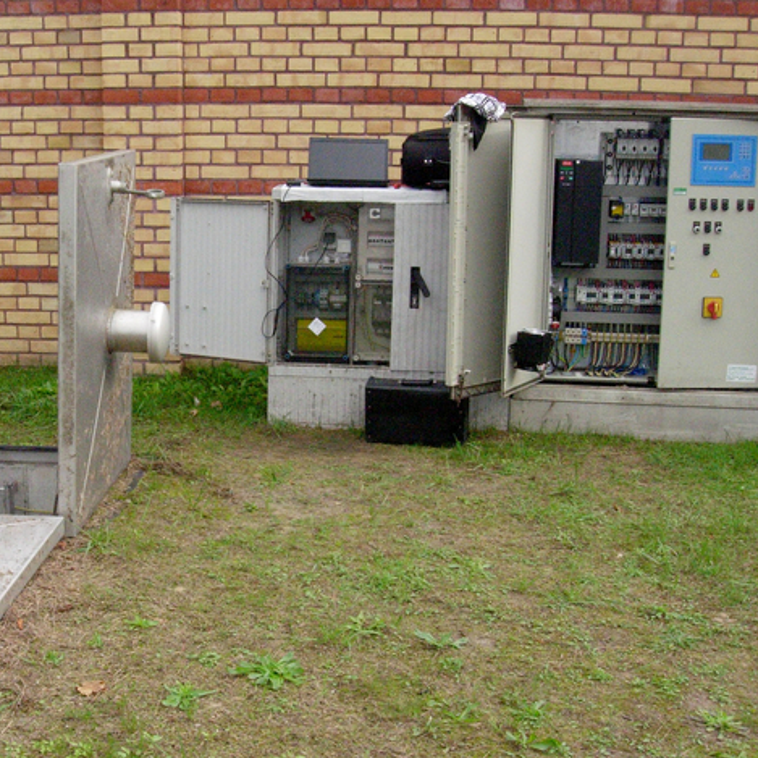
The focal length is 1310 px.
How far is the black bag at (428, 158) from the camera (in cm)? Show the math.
Edges: (425, 130), (425, 188)
Real size: about 32.0 cm
Size in the image = 188 - 130 = 58 px
Distance from the camera = focal length * real size / size in the image = 1310 * 32.0 / 58 = 722.8 cm
